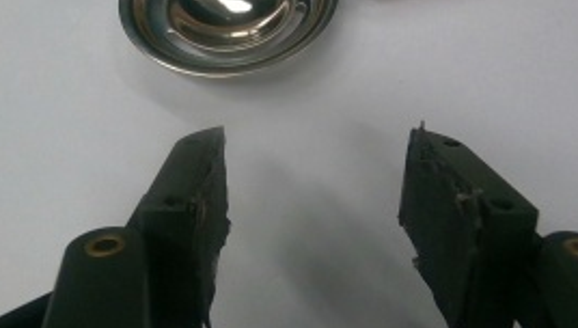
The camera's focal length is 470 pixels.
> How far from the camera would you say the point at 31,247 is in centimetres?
Around 13.6 centimeters
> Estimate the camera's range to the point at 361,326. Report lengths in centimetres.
Around 12.5 centimeters
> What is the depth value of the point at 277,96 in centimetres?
Around 15.3 centimeters
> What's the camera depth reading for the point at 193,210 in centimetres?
Around 7.4 centimeters
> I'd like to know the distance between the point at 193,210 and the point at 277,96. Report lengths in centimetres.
Around 8.5 centimeters
